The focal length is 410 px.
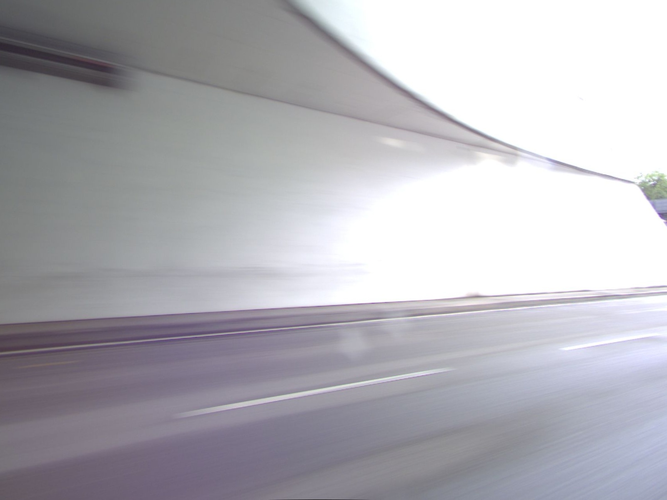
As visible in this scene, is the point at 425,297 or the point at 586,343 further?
the point at 425,297

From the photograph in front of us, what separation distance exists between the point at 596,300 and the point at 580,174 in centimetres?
720

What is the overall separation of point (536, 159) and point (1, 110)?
1598 cm

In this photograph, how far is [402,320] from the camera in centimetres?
820

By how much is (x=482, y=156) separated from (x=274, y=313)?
9348 mm

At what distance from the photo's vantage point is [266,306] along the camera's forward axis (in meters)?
8.38

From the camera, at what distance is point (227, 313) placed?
7.81 m

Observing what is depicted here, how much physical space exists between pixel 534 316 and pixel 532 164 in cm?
829

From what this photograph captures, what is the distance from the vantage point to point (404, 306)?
33.1ft

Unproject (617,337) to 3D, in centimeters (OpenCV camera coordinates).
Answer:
(492, 146, 726)

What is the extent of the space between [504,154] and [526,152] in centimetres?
130

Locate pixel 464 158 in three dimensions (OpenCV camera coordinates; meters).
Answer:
(4.21, -2.83, 13.43)

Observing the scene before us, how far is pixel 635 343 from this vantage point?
6.72 meters

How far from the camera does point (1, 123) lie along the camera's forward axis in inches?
271

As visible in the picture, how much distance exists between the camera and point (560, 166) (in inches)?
652

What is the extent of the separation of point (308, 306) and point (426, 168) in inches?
243

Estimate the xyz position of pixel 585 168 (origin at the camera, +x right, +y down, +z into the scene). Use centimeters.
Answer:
(1059, -331, 1766)

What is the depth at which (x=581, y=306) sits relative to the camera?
11.3 m

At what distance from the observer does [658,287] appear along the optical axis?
59.6 feet
